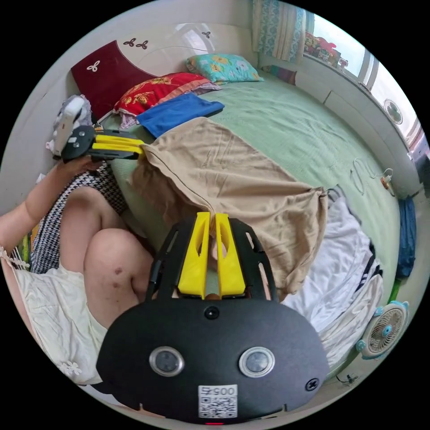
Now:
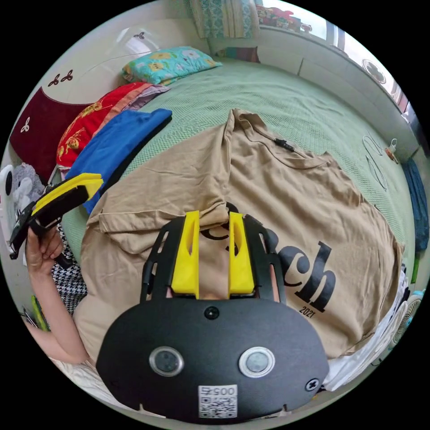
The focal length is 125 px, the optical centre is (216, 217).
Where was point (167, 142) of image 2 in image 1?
[219, 121]
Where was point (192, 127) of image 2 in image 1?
[235, 120]
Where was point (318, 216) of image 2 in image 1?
[292, 174]
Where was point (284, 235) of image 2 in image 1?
[271, 174]
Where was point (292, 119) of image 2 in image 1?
[295, 130]
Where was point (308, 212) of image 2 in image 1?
[286, 170]
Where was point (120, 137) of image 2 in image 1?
[187, 108]
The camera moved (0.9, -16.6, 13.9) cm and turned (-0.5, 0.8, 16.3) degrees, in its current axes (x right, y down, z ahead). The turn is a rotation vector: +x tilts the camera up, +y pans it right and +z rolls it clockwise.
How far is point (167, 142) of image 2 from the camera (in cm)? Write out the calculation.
In image 1: (219, 121)
Lens distortion: too large to triangulate
Depth by eye: about 20.6 cm
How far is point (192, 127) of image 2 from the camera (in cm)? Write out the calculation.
In image 1: (235, 120)
Lens distortion: too large to triangulate
Depth by eye: about 21.2 cm
